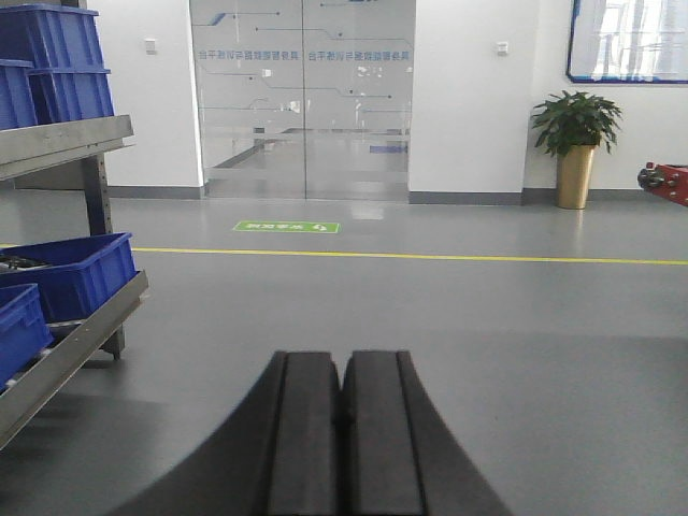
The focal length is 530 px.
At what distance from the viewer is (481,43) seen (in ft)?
13.591

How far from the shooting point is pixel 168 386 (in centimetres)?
182.6

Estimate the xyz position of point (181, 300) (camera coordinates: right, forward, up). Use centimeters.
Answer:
(-70.2, 252.8, -31.0)

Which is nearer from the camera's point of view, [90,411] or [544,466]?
[544,466]

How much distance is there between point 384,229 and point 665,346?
1.900 meters

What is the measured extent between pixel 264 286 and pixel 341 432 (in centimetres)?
263.5

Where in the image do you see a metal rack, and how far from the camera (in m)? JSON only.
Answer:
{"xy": [67, 142], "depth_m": 1.447}

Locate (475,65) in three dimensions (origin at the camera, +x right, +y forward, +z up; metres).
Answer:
(1.120, 4.182, 1.312)

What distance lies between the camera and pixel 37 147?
131.3 cm

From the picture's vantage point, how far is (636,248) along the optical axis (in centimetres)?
327.4

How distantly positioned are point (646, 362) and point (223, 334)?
5.260ft

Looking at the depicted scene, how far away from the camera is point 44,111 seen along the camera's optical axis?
1.468 metres

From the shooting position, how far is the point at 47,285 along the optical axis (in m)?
1.554

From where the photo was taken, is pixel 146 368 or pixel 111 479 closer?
pixel 111 479

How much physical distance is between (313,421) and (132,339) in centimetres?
224.1

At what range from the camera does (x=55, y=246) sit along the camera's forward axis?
187.4cm

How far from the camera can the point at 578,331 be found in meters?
2.221

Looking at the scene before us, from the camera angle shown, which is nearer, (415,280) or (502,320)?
(502,320)
